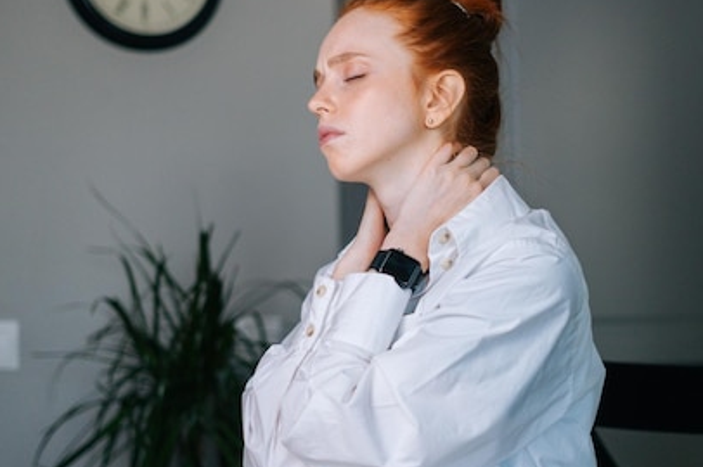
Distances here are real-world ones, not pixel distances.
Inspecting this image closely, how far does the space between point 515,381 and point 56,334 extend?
1912mm

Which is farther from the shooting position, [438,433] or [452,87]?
[452,87]

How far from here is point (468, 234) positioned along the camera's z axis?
5.36ft

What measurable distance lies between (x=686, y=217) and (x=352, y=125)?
1.61m

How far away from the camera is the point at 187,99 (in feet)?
11.0

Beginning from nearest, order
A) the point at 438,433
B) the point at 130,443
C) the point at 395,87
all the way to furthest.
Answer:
the point at 438,433 → the point at 395,87 → the point at 130,443

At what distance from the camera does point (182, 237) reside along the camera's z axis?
331 cm

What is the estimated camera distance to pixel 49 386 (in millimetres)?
3198

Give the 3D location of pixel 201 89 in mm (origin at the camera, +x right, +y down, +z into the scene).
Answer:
(-352, -340, 3359)

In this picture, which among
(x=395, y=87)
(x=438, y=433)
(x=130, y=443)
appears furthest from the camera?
(x=130, y=443)

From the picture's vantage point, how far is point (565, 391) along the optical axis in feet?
5.19

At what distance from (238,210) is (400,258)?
5.74ft

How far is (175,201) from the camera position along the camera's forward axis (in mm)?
3314

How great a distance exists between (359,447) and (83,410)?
1874 mm

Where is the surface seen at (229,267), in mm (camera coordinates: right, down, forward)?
(-286, 80, 3342)

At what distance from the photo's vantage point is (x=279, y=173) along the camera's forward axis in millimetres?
3408

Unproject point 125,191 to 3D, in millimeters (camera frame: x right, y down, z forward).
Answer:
(-518, -97, 3281)

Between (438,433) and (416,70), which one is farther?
(416,70)

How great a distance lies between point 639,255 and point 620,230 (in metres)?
0.07

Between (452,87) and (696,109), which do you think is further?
(696,109)

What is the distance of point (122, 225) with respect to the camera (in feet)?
10.7

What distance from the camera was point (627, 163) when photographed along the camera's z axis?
3077 millimetres

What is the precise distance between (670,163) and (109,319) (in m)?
1.31
